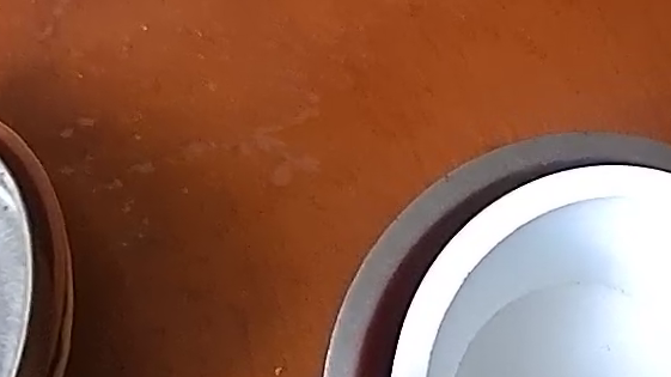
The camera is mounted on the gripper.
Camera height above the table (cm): 21.6
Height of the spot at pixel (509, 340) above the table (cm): 1.5
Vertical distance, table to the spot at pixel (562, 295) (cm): 2.0
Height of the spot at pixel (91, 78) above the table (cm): 0.0
